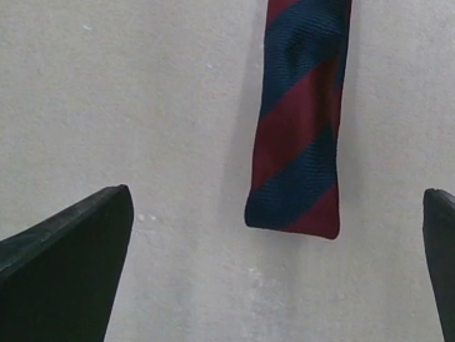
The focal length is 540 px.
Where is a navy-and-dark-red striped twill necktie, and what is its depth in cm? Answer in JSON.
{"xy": [293, 199], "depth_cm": 20.2}
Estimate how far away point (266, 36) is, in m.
0.221
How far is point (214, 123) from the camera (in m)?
0.241
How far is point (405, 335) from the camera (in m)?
0.244
